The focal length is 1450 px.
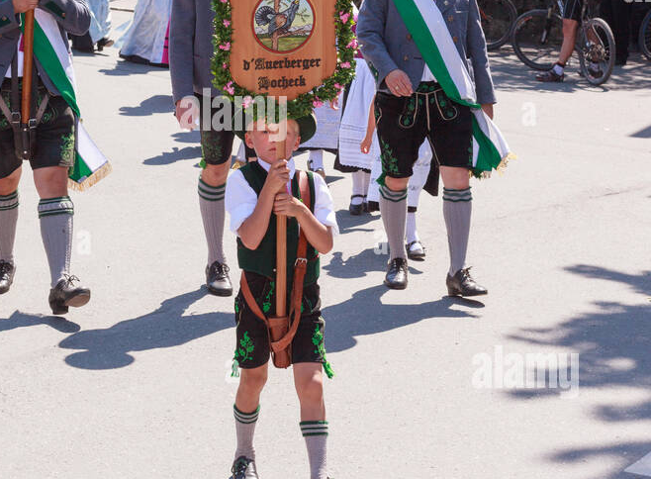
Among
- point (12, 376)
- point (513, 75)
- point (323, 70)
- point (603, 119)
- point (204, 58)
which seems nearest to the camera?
point (323, 70)

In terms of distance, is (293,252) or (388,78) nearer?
(293,252)

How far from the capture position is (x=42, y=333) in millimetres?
6818

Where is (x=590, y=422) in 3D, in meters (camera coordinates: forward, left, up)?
(5.89, -1.05, -0.72)

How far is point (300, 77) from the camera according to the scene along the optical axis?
4.89 meters

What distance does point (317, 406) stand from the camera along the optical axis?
4.95m

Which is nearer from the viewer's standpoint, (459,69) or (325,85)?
(325,85)

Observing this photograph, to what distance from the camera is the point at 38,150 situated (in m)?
7.01

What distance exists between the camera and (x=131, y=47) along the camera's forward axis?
616 inches

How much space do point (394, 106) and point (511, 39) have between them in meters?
9.97

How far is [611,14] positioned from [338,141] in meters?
8.36

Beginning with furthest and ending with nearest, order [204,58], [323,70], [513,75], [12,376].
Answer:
1. [513,75]
2. [204,58]
3. [12,376]
4. [323,70]

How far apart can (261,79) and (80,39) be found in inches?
463

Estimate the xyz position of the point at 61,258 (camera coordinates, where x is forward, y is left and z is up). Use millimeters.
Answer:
(7081, 1292, -96)

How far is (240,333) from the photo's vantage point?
16.5 feet

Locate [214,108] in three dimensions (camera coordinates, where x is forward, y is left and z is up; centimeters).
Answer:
(741, 57, 67)

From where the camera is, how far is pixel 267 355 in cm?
501

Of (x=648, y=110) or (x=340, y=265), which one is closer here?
(x=340, y=265)

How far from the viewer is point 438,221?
370 inches

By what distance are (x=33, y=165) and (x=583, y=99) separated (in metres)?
8.50

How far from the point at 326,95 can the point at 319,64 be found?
0.13 m

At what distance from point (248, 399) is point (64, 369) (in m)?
1.54

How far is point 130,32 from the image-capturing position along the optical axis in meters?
15.7
